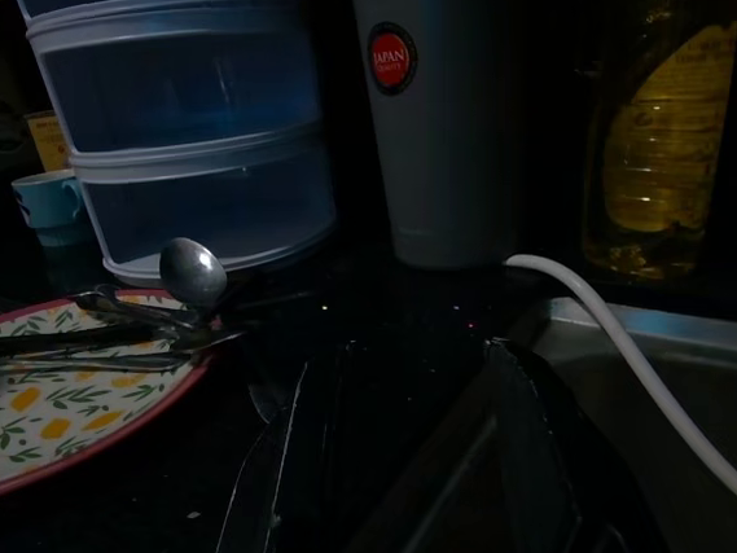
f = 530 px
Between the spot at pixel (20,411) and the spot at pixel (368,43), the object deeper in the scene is the spot at pixel (368,43).
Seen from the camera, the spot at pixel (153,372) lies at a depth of 30.2 centimeters.
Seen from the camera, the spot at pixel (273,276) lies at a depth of 45.5 centimeters.
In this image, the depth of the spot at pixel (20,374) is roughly 31.9 centimeters.
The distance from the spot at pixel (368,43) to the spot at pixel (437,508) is 31.0 centimeters.
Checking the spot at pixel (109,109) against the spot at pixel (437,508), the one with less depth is the spot at pixel (437,508).
